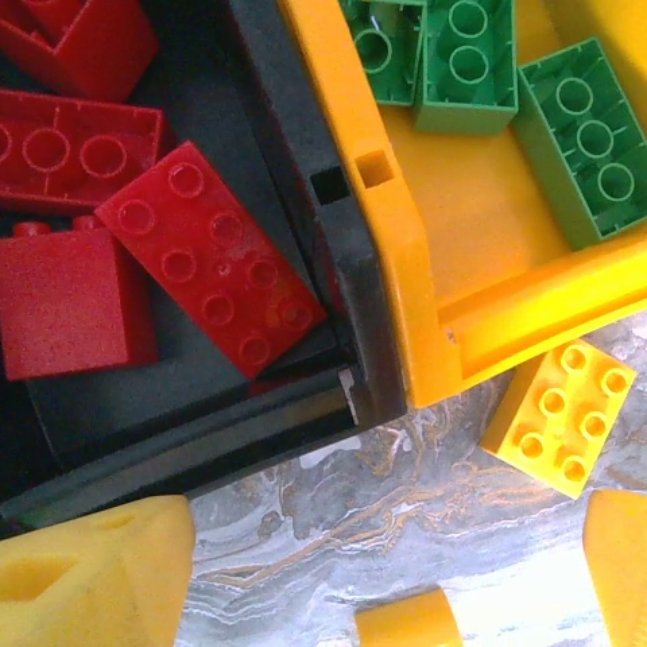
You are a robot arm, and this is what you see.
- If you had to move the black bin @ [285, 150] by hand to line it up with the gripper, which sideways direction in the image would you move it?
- Right.
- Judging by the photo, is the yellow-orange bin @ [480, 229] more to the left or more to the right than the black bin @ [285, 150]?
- Right.
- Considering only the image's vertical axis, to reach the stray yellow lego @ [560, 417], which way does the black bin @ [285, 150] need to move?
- Down.
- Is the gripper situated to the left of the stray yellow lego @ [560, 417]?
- Yes.
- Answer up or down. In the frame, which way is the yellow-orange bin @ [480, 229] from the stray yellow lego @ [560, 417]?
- Up.
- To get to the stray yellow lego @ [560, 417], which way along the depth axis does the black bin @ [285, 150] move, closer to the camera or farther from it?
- Farther.
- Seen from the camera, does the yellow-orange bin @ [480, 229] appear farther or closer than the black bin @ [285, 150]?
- Farther.
